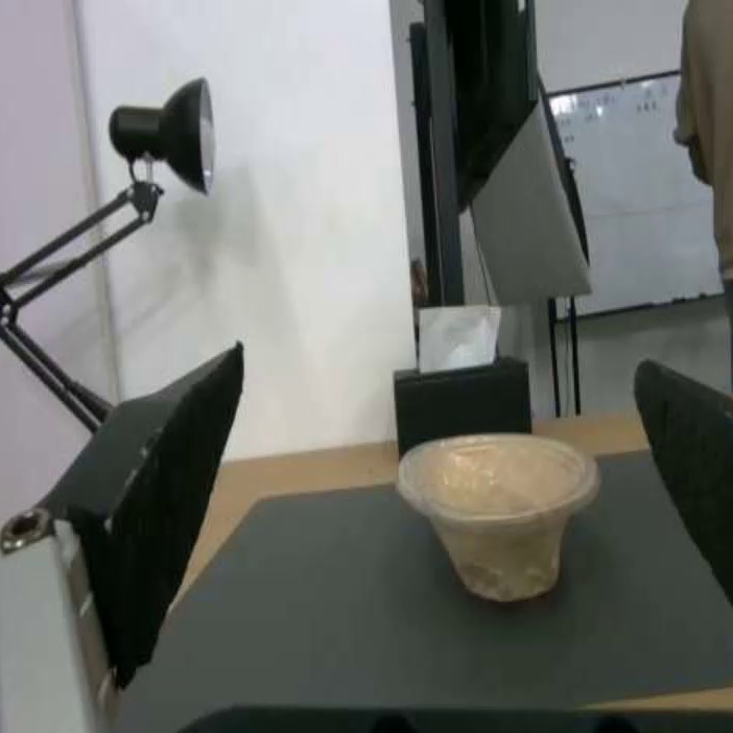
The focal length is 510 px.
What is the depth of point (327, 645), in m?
0.352
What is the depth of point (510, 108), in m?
0.861
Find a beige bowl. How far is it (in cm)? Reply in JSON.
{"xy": [498, 497], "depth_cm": 45.3}
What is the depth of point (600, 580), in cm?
38.3
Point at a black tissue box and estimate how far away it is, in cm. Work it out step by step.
Pixel: (483, 398)
Opposite edges: (396, 413), (529, 397)
Apparent span = √((529 - 396)² + (413 - 397)²) = 134 px
Real span ≈ 19.4 cm
Distance from the camera = focal length · real span / apparent span = 510 · 19.4 / 134 = 73.8 cm
